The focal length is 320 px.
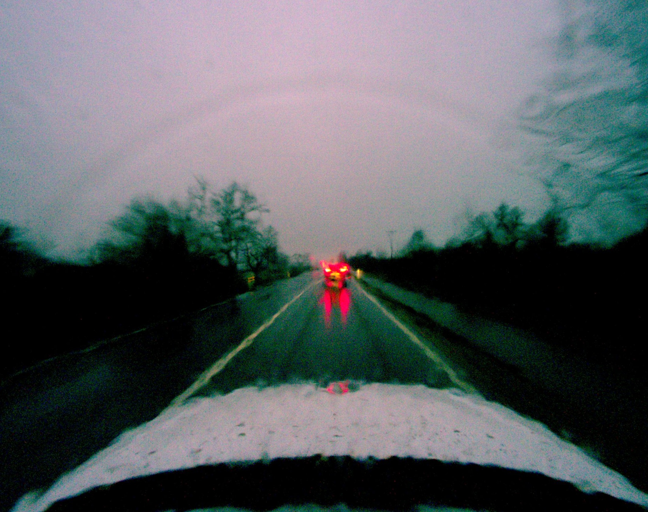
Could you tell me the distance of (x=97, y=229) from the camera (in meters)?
15.9

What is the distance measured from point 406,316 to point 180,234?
47.4 feet

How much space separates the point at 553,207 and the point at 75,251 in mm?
18861

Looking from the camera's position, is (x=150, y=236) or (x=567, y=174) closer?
(x=567, y=174)

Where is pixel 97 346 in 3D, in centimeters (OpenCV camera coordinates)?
(-498, 198, 709)

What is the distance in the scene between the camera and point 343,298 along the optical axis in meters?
21.2

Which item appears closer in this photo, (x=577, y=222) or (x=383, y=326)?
(x=383, y=326)

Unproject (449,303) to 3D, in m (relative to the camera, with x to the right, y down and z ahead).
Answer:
(5.41, 2.02, 13.58)

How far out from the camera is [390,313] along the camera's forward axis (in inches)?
367

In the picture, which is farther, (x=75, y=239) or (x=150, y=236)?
(x=150, y=236)

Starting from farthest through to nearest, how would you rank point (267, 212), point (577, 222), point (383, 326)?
point (267, 212) → point (577, 222) → point (383, 326)

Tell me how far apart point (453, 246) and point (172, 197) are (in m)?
14.7

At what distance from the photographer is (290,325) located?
801 centimetres

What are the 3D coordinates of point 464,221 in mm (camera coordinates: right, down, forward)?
(6903, -1663, 15542)

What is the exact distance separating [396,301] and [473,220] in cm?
618

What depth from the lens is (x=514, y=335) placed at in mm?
7218

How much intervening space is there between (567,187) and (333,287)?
44.7ft

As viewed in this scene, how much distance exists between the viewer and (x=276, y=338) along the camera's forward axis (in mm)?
6722

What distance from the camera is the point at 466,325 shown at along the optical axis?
26.5 ft

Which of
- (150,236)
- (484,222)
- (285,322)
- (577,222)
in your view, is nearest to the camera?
(285,322)

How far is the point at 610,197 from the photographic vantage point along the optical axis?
12.0m

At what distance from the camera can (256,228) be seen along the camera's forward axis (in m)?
31.2

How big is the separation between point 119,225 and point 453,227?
16.8 metres
